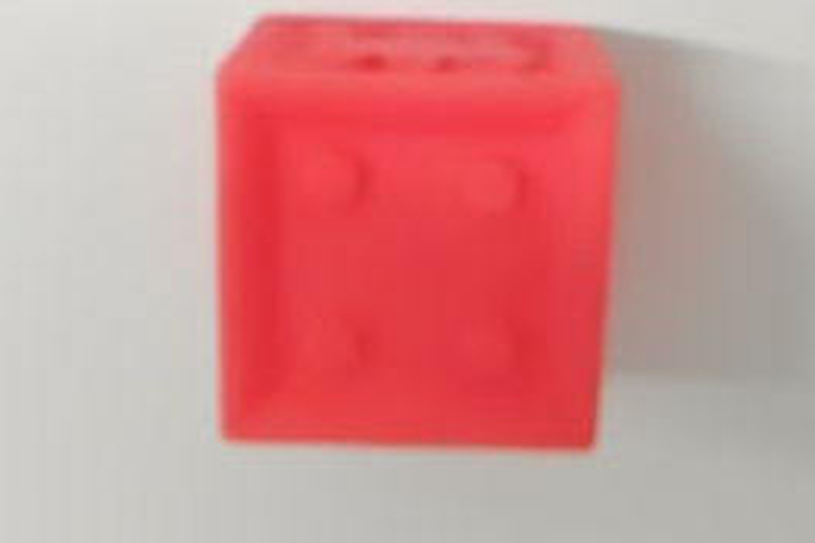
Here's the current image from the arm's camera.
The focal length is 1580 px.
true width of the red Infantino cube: 53mm
